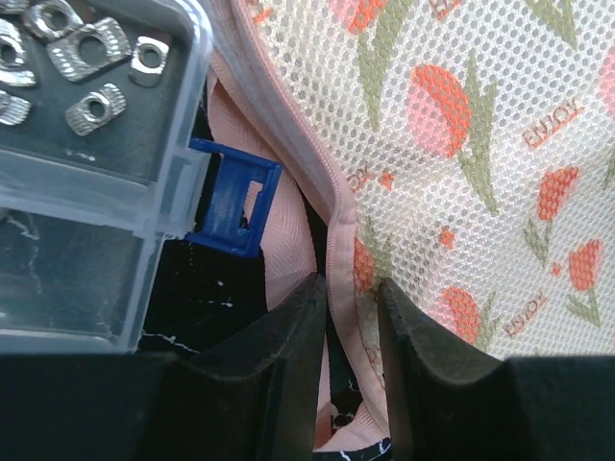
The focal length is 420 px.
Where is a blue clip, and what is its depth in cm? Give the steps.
Pixel: (224, 235)
Endpoints: (210, 247), (237, 150)
Span in the image = sqrt((237 - 210)**2 + (247 - 150)**2) = 101 px
True span ~ 2.6 cm
Distance from the camera = focal length * true span / span in the image = 420 * 2.6 / 101 = 10.8 cm
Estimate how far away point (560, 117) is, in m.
0.14
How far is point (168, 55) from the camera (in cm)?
11.3
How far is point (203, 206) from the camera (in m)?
0.11
